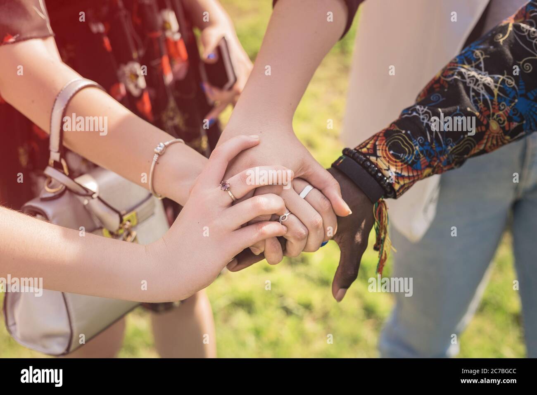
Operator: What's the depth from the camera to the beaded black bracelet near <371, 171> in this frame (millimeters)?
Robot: It's about 919 mm away.
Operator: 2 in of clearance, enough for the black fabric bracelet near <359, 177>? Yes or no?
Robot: Yes.
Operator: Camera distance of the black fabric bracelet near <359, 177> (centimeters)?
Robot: It's about 92.3 cm away.
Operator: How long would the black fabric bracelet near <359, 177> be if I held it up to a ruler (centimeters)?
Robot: Around 7.3 cm long.
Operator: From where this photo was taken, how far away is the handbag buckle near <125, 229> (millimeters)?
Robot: 966 mm, roughly.
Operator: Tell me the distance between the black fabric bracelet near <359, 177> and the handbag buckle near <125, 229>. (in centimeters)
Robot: Close to 31.5 cm.
